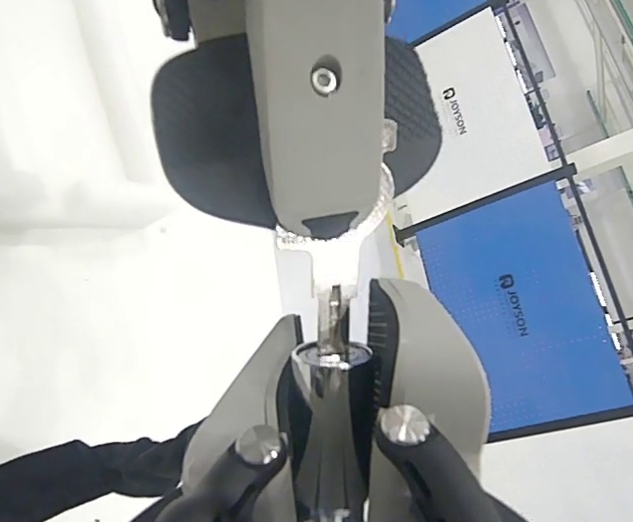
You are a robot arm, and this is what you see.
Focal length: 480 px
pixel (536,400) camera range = 277.9 centimeters
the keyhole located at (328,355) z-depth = 10.4 centimeters
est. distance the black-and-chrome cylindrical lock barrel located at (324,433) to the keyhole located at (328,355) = 1.7 centimeters
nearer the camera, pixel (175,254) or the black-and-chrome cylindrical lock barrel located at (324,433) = the black-and-chrome cylindrical lock barrel located at (324,433)
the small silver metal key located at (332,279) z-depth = 10.4 centimeters
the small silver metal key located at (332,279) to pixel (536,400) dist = 310.1 centimeters
